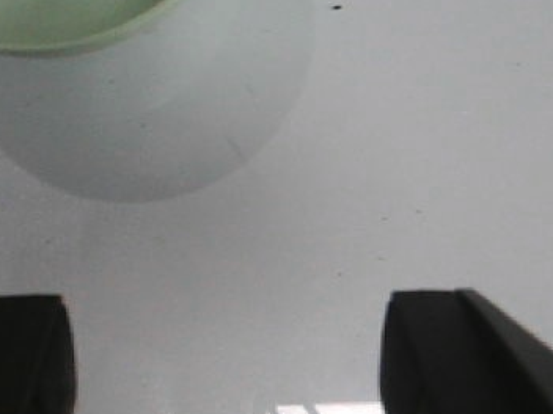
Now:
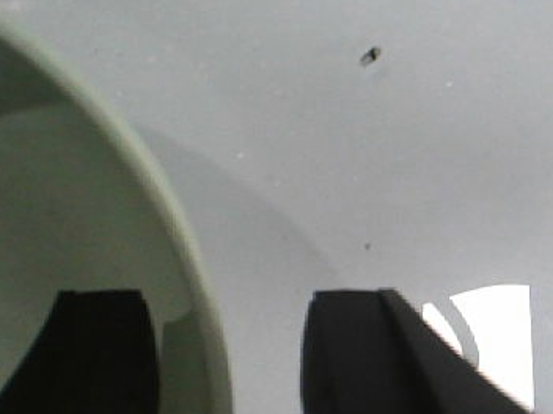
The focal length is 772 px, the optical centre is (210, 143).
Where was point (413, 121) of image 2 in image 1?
out of view
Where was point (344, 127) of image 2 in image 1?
out of view
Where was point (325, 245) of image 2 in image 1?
out of view
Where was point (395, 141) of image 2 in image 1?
out of view
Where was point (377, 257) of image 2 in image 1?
out of view
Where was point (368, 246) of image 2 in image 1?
out of view
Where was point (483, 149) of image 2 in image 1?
out of view
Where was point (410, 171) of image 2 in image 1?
out of view
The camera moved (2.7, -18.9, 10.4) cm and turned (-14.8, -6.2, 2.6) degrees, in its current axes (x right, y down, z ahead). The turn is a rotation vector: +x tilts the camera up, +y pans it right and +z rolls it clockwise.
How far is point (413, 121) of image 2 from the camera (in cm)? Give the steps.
Match in image 1: out of view, so can't triangulate
Estimated depth ≈ 16.0 cm
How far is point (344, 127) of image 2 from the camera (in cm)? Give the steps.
Match in image 1: out of view, so can't triangulate
Estimated depth ≈ 16.1 cm
